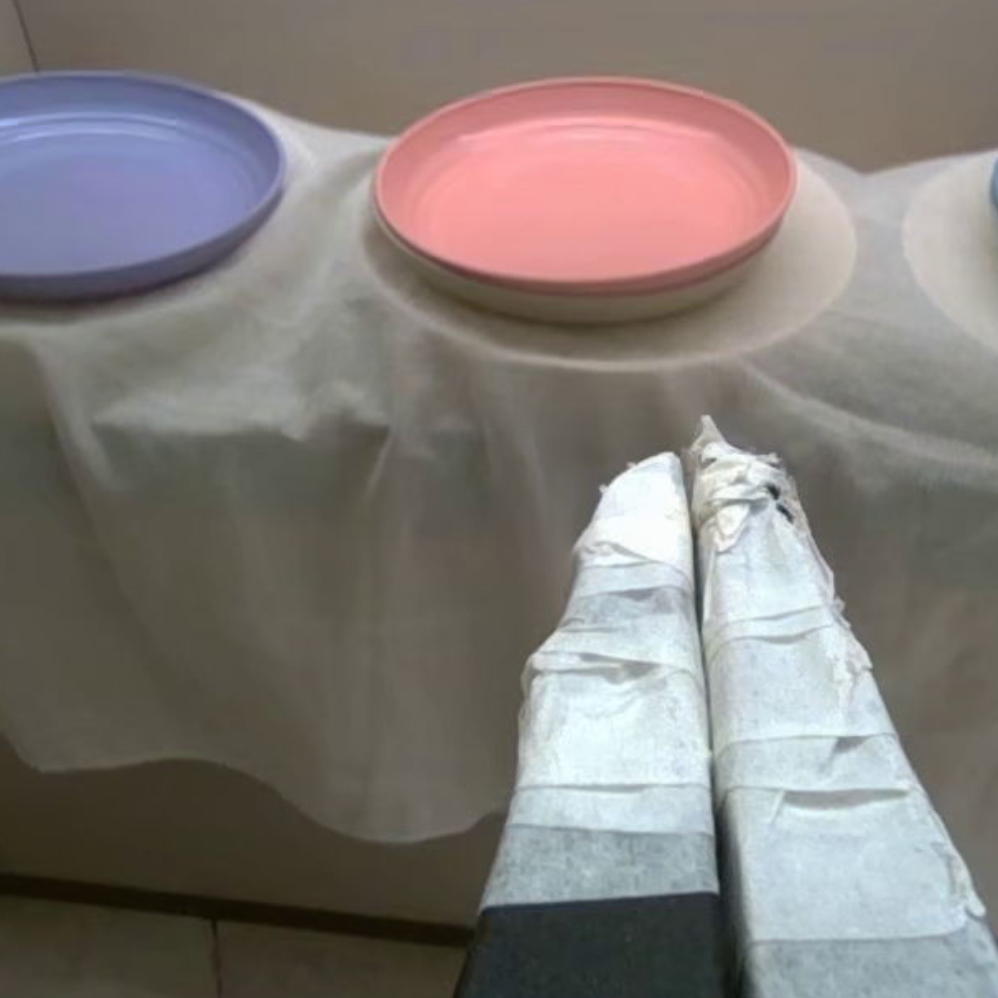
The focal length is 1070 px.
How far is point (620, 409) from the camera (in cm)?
44.7
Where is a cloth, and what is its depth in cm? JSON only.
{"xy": [177, 519], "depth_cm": 46.2}
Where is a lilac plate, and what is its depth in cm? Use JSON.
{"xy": [51, 185], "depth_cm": 52.5}
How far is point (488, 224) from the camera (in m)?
0.508
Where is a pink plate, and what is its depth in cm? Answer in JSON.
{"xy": [587, 185], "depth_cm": 53.3}
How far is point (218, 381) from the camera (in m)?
0.465
